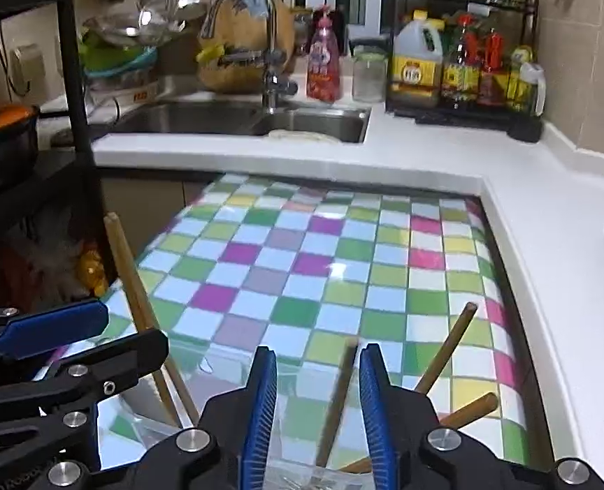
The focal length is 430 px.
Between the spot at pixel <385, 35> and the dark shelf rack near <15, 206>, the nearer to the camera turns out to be the dark shelf rack near <15, 206>.
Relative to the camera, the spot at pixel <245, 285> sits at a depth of 54 cm.
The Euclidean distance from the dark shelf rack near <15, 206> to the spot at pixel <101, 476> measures 77 cm.
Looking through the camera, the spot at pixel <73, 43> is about 71 cm away.
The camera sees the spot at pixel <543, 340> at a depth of 38 cm.
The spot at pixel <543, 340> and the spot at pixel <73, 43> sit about 93 cm from each other.
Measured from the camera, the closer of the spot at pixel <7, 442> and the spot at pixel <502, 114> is the spot at pixel <7, 442>.
